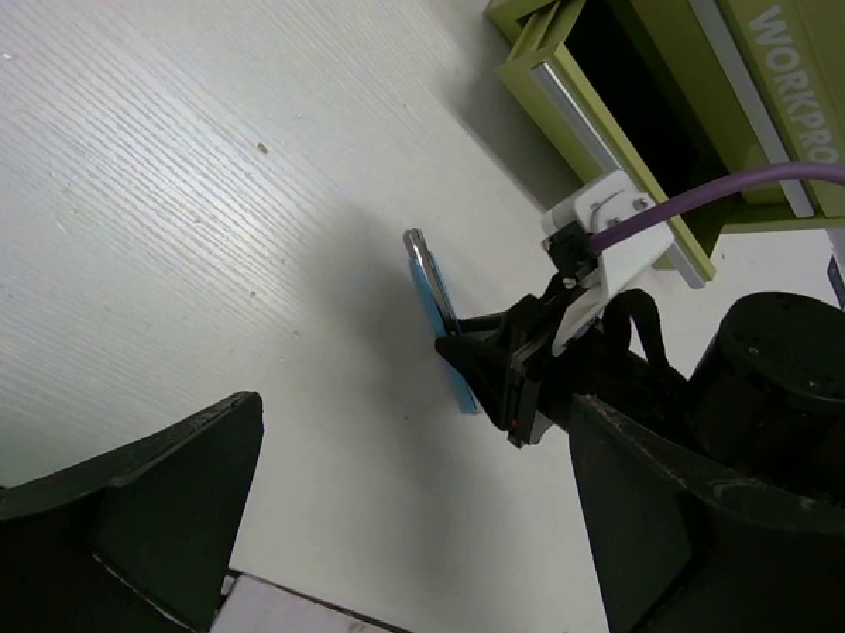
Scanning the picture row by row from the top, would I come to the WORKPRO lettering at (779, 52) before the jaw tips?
Yes.
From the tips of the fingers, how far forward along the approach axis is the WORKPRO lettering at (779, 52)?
Approximately 24.9cm.
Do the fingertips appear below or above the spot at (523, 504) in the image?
The fingertips appear above the spot at (523, 504) in the image.
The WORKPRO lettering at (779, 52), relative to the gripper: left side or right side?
Right, judging by the image.
